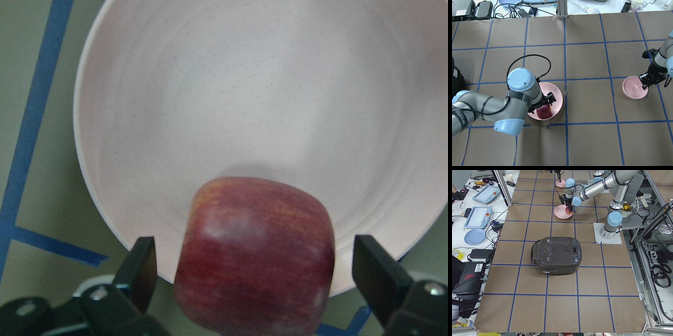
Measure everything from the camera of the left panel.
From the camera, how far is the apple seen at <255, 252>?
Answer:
The apple seen at <255, 252> sits about 5.1 inches away.
